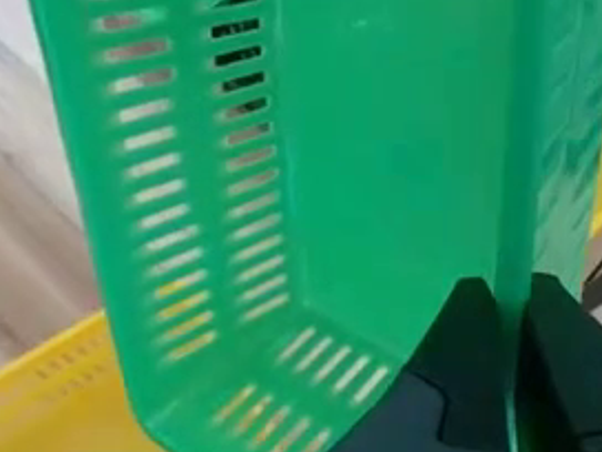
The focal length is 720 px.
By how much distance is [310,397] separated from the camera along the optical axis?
0.656 feet

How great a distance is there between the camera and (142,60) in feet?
0.538

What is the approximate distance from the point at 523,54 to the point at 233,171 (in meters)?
0.116

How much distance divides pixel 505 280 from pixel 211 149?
105mm

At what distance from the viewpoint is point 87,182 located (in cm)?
16.5

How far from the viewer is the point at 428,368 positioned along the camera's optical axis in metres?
0.074

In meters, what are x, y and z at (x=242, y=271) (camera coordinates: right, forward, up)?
(-0.015, 0.202, -0.012)

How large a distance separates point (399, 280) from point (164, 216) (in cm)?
6.3

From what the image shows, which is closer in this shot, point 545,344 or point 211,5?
point 545,344

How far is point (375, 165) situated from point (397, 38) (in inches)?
1.34

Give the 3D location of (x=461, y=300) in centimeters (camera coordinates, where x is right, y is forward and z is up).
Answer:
(2.1, 9.4, -1.0)

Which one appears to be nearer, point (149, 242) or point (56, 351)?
point (149, 242)

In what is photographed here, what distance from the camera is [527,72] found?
0.084 meters

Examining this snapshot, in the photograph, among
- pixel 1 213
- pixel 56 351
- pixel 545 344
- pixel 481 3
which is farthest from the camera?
pixel 1 213

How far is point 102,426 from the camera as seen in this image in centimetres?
42.5

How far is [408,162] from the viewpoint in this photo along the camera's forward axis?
17.9 centimetres

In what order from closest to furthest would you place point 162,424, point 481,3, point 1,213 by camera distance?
point 481,3, point 162,424, point 1,213

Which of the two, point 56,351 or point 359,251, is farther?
point 56,351

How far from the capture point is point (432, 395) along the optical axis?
6.9cm

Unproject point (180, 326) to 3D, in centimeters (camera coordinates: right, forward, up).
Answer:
(-3.0, 19.4, -2.5)

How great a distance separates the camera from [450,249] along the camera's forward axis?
182 mm

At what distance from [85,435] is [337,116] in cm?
30.5

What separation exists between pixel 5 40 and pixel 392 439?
56.7 centimetres
